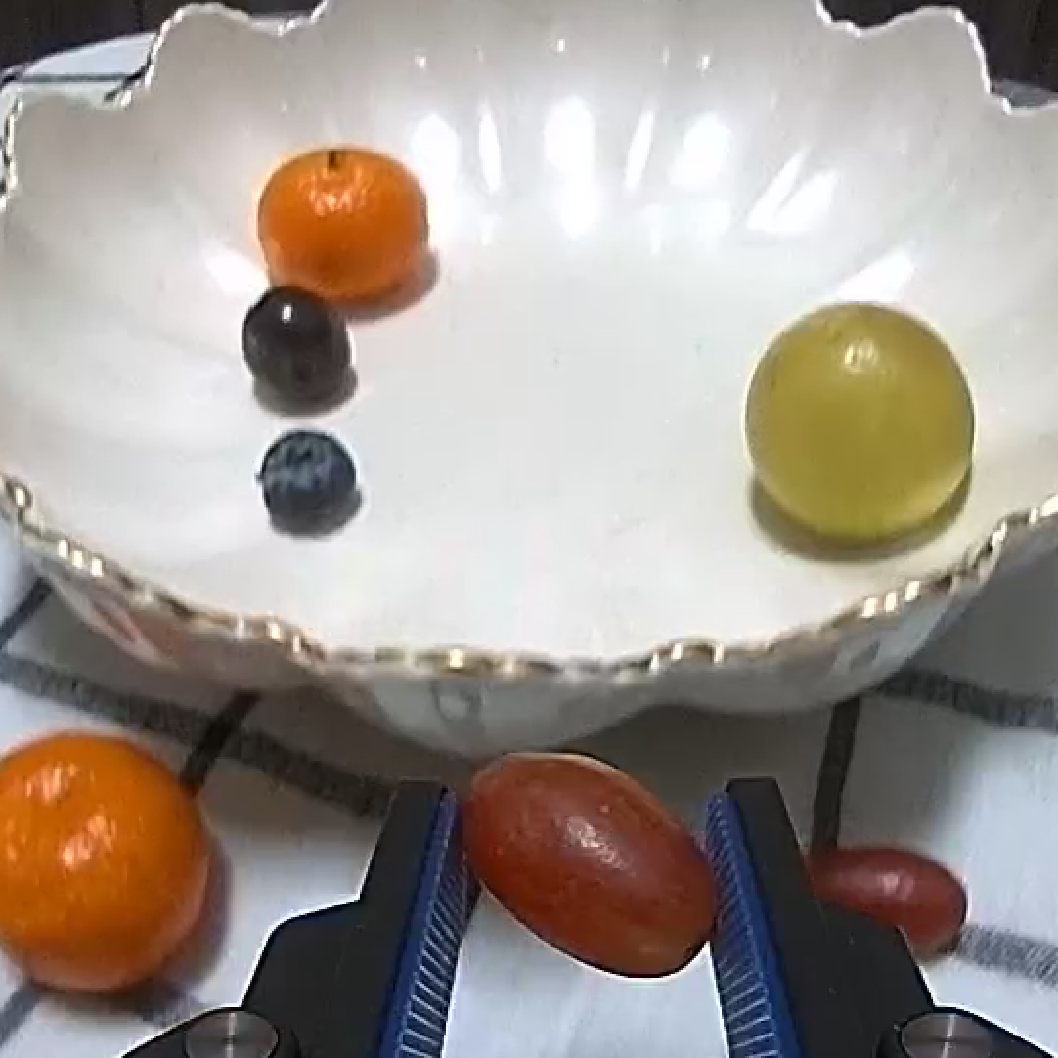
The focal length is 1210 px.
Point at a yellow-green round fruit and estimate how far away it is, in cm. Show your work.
Position in the image: (861, 425)
Edges: (859, 304), (859, 558)
Apparent size = 558 - 304 = 254 px
Physical size ≈ 5.1 cm
Depth = focal length · physical size / apparent size = 1210 · 5.1 / 254 = 24.3 cm
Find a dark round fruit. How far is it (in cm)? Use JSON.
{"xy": [298, 341], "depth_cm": 27.7}
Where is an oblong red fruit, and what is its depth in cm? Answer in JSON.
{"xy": [591, 865], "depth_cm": 10.9}
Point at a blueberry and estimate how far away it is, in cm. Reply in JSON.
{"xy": [308, 484], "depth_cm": 25.2}
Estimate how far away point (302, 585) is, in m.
0.247
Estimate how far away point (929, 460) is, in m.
0.229
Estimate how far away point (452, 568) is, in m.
0.250
